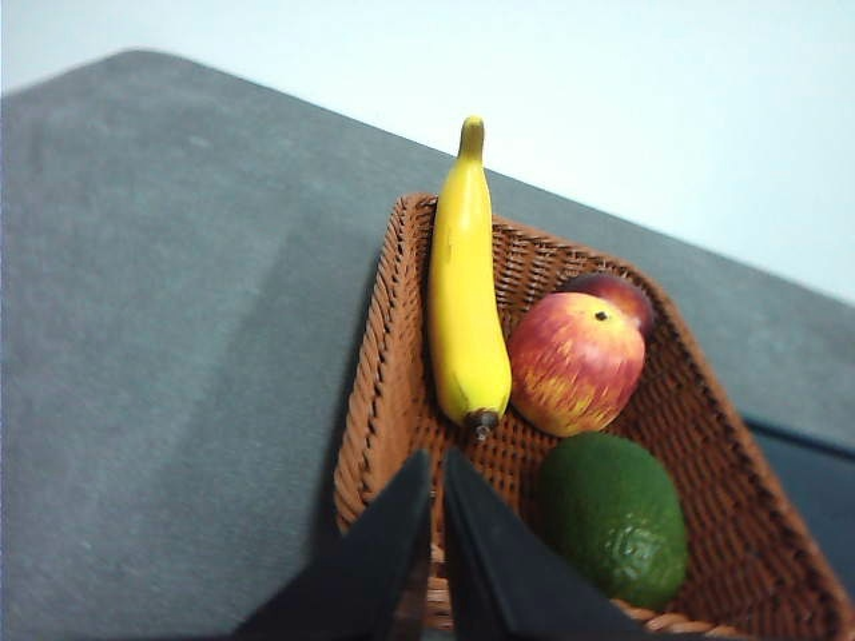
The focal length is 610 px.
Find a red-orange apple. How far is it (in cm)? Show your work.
Location: (579, 365)
Edges: (522, 413), (623, 312)
Apparent size = √((623 - 522)² + (413 - 312)²) = 143 px
Actual size ≈ 7.5 cm
Distance from the camera = focal length × actual size / apparent size = 610 × 7.5 / 143 = 32.0 cm
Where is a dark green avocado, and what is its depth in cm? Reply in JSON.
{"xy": [615, 518], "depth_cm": 22.5}
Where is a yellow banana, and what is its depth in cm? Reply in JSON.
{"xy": [465, 279], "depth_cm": 33.8}
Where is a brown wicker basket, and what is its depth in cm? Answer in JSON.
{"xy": [389, 334], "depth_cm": 25.7}
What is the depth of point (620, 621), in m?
0.07
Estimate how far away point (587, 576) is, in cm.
22.0
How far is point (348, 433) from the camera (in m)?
0.20
